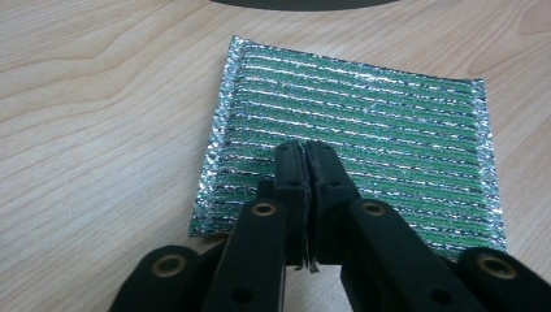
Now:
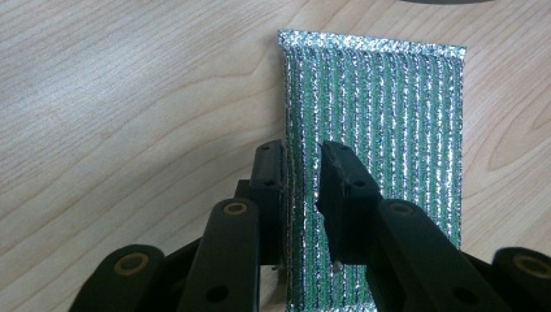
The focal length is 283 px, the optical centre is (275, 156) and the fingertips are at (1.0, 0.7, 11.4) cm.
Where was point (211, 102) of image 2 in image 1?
[49, 78]
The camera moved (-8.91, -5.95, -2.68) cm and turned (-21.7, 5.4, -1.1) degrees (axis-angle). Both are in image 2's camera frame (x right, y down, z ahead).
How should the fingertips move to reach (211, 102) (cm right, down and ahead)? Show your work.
Same point in image 1: (49, 78)
Lens distortion: small
Without the rotation = (49, 78) rotated by (21.7, -5.4, 1.1) degrees = (-56, -82)
Parallax in x = -56 - 211 = -267 px
Pixels from centre = -56 - 275 = -331 px
Depth = (focal length · move right - pixels from centre · move ahead) / parallax = (283 · (-8.91) - (-331) · (-2.68)) / (-267) = (-2521.53 - 887.08) / (-267) = -3408.61 / (-267) = 12.8 cm
Right of the camera = (x - centre x) · depth / focal length = (211 - 275) · 12.8 / 283 = -2.9 cm
Down from the camera = (y - centre y) · depth / focal length = (102 - 156) · 12.8 / 283 = -2.4 cm
Offset = (right, down, depth) - fingertips = (-2.9, -2.4, 12.8) - (1.0, 0.7, 11.4) = (-3.9, -3.1, 1.4) cm
Between the fingers? no
